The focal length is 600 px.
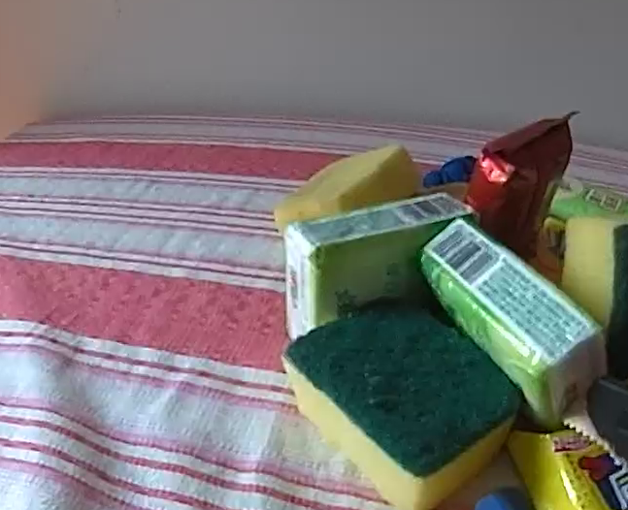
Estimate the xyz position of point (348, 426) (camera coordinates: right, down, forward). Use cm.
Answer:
(1.1, 4.9, 16.8)

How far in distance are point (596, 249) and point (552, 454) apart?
70mm

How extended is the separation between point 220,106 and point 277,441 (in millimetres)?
367

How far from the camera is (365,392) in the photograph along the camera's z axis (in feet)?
0.553

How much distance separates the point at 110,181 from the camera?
1.214 feet

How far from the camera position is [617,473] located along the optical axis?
15.2 cm

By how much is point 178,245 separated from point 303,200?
0.239 ft

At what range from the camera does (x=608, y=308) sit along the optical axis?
0.593 ft

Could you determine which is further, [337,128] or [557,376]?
[337,128]

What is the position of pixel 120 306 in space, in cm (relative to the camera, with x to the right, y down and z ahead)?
(-8.4, 2.2, 25.1)

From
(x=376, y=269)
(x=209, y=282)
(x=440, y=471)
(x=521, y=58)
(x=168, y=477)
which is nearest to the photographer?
(x=440, y=471)

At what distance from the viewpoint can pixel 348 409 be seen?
0.166 metres

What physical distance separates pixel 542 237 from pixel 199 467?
17.3 cm

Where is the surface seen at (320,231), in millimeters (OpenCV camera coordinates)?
(2, -8, 202)

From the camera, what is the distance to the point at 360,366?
178 mm

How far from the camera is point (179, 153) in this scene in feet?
1.329

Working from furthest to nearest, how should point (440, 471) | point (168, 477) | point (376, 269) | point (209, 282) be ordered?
point (209, 282) → point (376, 269) → point (168, 477) → point (440, 471)

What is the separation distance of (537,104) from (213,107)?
271 mm

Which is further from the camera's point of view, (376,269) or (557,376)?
(376,269)

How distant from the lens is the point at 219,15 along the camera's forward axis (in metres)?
0.453

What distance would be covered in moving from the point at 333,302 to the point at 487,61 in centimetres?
32.7

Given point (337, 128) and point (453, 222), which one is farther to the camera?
point (337, 128)

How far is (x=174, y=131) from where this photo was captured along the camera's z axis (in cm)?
45.2
